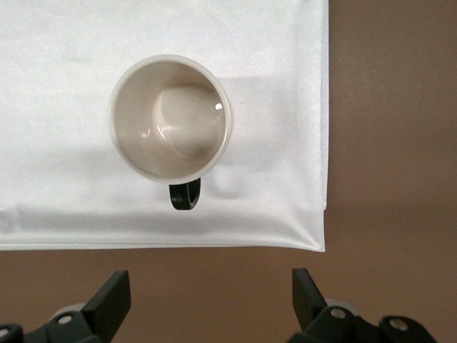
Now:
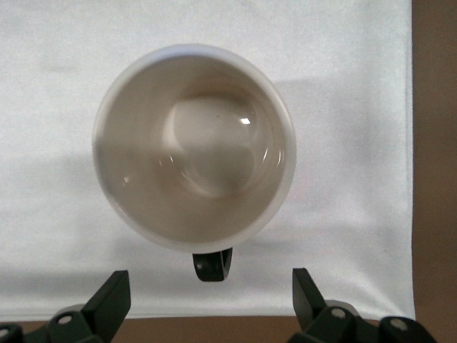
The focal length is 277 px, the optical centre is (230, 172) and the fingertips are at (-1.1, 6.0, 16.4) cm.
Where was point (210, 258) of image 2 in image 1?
[181, 193]
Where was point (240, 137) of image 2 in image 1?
[209, 116]
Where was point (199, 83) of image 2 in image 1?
[178, 77]
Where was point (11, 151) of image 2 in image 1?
[37, 121]
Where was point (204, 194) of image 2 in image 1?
[181, 156]
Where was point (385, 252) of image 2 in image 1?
[306, 201]
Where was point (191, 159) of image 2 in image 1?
[173, 131]
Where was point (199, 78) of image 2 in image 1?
[178, 74]
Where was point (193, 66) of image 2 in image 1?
[172, 67]
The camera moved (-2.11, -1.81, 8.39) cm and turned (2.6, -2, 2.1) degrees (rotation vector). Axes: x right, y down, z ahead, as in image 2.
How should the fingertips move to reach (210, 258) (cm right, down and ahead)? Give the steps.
Same point in image 1: (181, 193)
Lens distortion: small
Corrected for the turn = (181, 193) rotated by (-2.6, 2, -2.1) degrees = (192, 207)
Disparity in y = 207 - 258 = -51 px
Pixels from centre = 207 - 172 = 35 px
Depth = (focal length · move down - pixels from centre · move ahead) / disparity = (277 · (-1.81) - 35 · 8.39) / (-51) = (-501.37 - 293.65) / (-51) = -795.02 / (-51) = 15.6 cm
Right of the camera = (x - centre x) · depth / focal length = (210 - 230) · 15.6 / 277 = -1.1 cm
Down from the camera = (y - centre y) · depth / focal length = (258 - 172) · 15.6 / 277 = 4.8 cm
From the fingertips = (right, down, depth) - fingertips = (-1.1, 4.8, 15.6) - (-1.1, 6.0, 16.4) = (0.0, -1.2, -0.8) cm
Between the fingers? maybe
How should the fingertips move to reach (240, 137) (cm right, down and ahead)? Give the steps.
Same point in image 1: (209, 116)
Lens distortion: small
Corrected for the turn = (209, 116) rotated by (-2.6, 2, -2.1) degrees = (217, 130)
Disparity in x = 217 - 240 = -23 px
Pixels from centre = 217 - 230 = -13 px
Depth = (focal length · move right - pixels from centre · move ahead) / disparity = (277 · (-2.11) - (-13) · 8.39) / (-23) = (-584.47 - (-109.07)) / (-23) = -475.4 / (-23) = 20.7 cm
Right of the camera = (x - centre x) · depth / focal length = (240 - 230) · 20.7 / 277 = 0.7 cm
Down from the camera = (y - centre y) · depth / focal length = (137 - 172) · 20.7 / 277 = -2.6 cm
From the fingertips = (right, down, depth) - fingertips = (0.7, -2.6, 20.7) - (-1.1, 6.0, 16.4) = (1.8, -8.6, 4.3) cm
Between the fingers? no
